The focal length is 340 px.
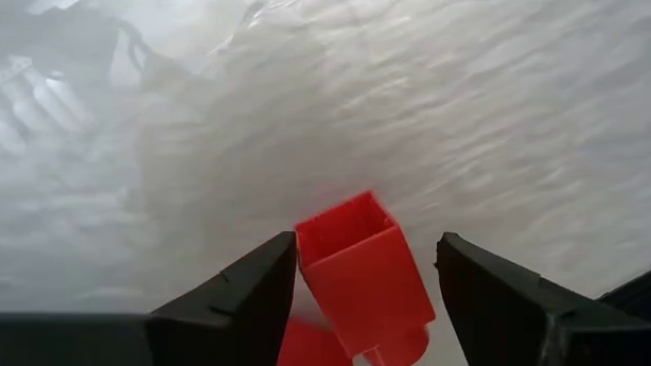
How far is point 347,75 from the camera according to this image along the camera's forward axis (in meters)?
0.110

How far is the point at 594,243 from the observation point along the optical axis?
0.146 metres

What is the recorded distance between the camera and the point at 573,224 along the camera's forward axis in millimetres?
141

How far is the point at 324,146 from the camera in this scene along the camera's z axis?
0.116 meters

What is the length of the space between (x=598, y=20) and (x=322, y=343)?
0.498ft

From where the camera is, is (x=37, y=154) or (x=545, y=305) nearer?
(x=545, y=305)

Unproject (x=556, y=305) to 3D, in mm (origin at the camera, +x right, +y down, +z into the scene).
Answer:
(41, 22, 60)

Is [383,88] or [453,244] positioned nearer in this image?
[453,244]

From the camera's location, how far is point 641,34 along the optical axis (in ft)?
0.389

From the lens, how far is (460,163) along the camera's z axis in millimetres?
125

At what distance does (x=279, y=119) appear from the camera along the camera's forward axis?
4.38 inches

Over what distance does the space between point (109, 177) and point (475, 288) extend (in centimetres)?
11.2

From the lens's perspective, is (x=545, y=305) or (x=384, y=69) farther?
(x=384, y=69)

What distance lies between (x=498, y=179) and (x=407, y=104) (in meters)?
0.048

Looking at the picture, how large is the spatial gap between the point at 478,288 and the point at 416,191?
5.3cm

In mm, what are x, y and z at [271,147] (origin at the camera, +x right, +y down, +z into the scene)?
(-18, -12, 114)

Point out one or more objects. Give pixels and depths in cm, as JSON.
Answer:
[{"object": "red block", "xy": [364, 275], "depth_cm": 9.9}]

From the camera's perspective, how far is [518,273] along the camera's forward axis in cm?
7.5
